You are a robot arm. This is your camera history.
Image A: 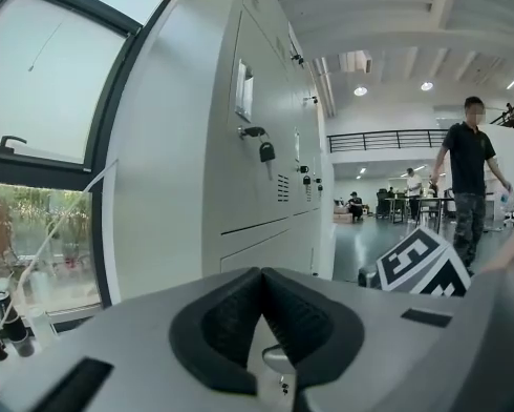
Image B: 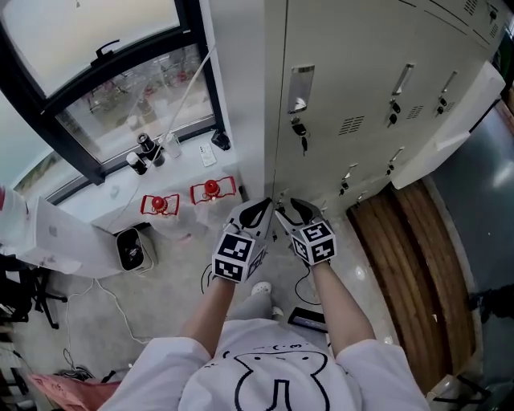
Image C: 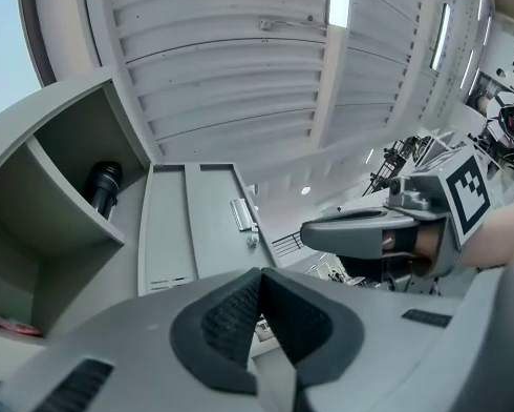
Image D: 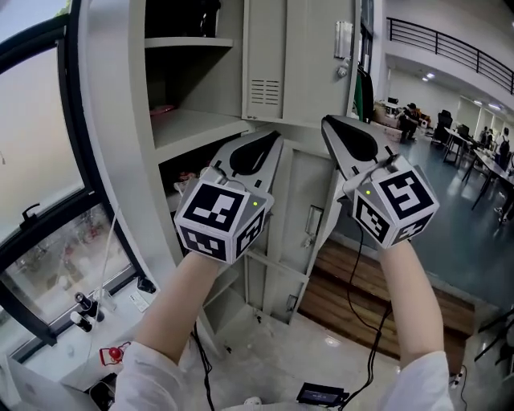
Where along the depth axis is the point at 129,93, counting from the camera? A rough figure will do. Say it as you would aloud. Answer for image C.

seventy-eight centimetres

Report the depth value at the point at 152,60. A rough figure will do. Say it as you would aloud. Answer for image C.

seventy-five centimetres

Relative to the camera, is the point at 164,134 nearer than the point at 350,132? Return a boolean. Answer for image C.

true

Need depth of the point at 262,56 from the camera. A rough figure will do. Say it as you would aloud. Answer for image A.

twenty-five centimetres

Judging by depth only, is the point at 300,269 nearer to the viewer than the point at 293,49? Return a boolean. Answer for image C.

false

